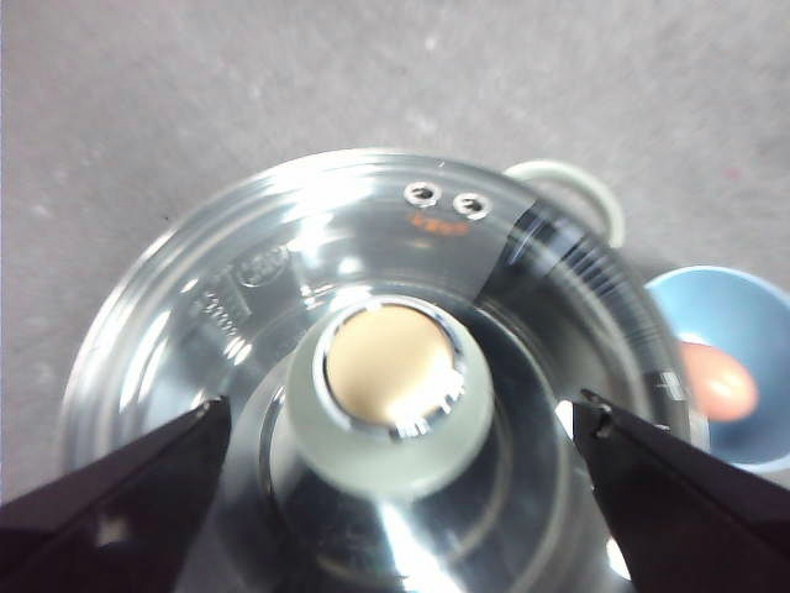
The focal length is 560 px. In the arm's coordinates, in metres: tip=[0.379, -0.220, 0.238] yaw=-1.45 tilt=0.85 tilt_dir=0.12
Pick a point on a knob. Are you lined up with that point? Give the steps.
Knob: pixel (389, 389)
Going straight down, the gripper lands at: (404, 445)
Error right in the image ≈ -0.004 m
Error up in the image ≈ 0.015 m
Image right, in the arm's axes = (cos(yaw), sin(yaw)) = (cos(-1.45), sin(-1.45)) = (0.121, -0.993)
Image up, in the arm's axes = (-sin(yaw), cos(yaw)) = (0.993, 0.121)
Move = error right × image right + error up × image up = -0.004 × (0.121, -0.993) + 0.015 × (0.993, 0.121) = (0.014, 0.006) m
Target = tip + move = (0.379, -0.220) + (0.014, 0.006) = (0.393, -0.214) m
Distance to move = √(0.014² + 0.006²) = 0.015 m
Lined up (within 0.02 m)? 0.015 < 0.02, so yes
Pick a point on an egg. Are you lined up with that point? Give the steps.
Egg: pixel (720, 382)
Going straight down, the gripper lands at: (404, 445)
Error right in the image ≈ 0.183 m
Error up in the image ≈ 0.071 m
Image right, in the arm's axes = (cos(yaw), sin(yaw)) = (cos(-1.45), sin(-1.45)) = (0.121, -0.993)
Image up, in the arm's axes = (-sin(yaw), cos(yaw)) = (0.993, 0.121)
Move = error right × image right + error up × image up = 0.183 × (0.121, -0.993) + 0.071 × (0.993, 0.121) = (0.093, -0.173) m
Target = tip + move = (0.379, -0.220) + (0.093, -0.173) = (0.472, -0.393) m
Distance to move = √(0.093² + (-0.173)²) = 0.196 m
Lined up (within 0.02 m)? 0.196 ≥ 0.02, so no
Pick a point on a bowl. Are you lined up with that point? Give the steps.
Bowl: pixel (753, 309)
Going straight down, the gripper lands at: (404, 445)
Error right in the image ≈ 0.211 m
Error up in the image ≈ 0.114 m
Image right, in the arm's axes = (cos(yaw), sin(yaw)) = (cos(-1.45), sin(-1.45)) = (0.121, -0.993)
Image up, in the arm's axes = (-sin(yaw), cos(yaw)) = (0.993, 0.121)
Move = error right × image right + error up × image up = 0.211 × (0.121, -0.993) + 0.114 × (0.993, 0.121) = (0.139, -0.196) m
Target = tip + move = (0.379, -0.220) + (0.139, -0.196) = (0.518, -0.416) m
Distance to move = √(0.139² + (-0.196)²) = 0.240 m
Lined up (within 0.02 m)? 0.240 ≥ 0.02, so no
